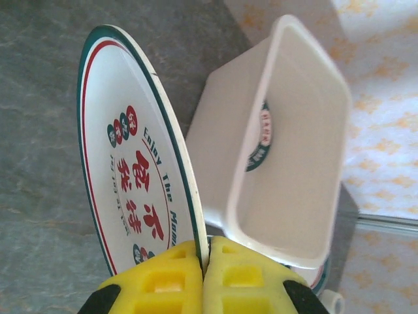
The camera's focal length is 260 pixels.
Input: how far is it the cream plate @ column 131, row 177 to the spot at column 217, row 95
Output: 29.7 cm
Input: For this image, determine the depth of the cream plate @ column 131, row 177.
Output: 16.1 cm
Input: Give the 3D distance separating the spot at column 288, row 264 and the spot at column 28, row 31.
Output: 44.8 cm
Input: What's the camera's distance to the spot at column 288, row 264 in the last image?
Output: 33.6 cm
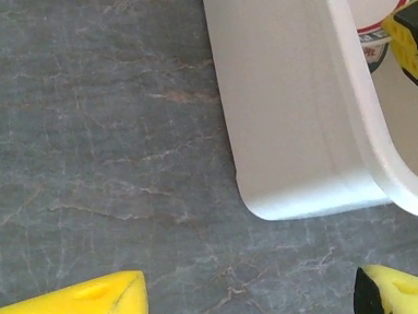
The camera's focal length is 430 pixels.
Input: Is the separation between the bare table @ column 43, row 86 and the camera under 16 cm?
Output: no
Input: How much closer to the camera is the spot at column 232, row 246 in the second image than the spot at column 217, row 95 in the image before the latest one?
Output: 8.0 cm
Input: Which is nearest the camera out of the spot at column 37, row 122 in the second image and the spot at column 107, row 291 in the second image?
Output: the spot at column 107, row 291 in the second image
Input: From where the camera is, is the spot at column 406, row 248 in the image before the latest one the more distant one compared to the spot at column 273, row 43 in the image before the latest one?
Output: yes
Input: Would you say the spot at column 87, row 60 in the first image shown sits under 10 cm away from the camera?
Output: no
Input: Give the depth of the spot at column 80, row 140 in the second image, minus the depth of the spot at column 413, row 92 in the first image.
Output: -17.2 cm
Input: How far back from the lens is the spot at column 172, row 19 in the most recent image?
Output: 38.5 cm
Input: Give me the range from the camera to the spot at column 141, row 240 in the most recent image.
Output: 32.0 cm
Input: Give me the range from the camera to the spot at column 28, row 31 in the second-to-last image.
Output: 32.0 cm
